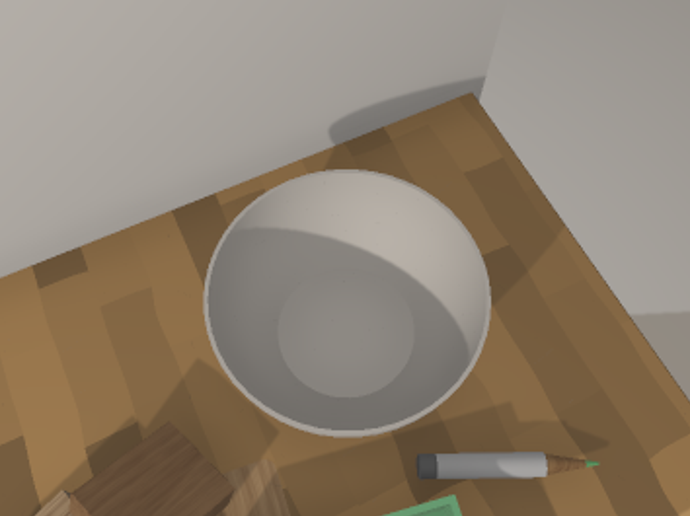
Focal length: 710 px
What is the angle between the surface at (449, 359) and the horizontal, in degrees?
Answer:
62°
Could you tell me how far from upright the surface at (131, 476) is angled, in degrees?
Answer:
65°
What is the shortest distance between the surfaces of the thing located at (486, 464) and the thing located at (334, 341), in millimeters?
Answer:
33 mm
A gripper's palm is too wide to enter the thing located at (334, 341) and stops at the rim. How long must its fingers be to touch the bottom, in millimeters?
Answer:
73 mm
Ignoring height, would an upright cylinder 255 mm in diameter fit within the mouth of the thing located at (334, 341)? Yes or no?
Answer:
no
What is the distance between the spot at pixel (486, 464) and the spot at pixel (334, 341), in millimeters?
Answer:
130 mm
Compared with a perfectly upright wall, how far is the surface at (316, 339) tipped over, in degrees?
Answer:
90°
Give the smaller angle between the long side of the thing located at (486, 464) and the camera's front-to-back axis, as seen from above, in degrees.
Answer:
88°
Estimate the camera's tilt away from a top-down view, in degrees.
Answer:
26°
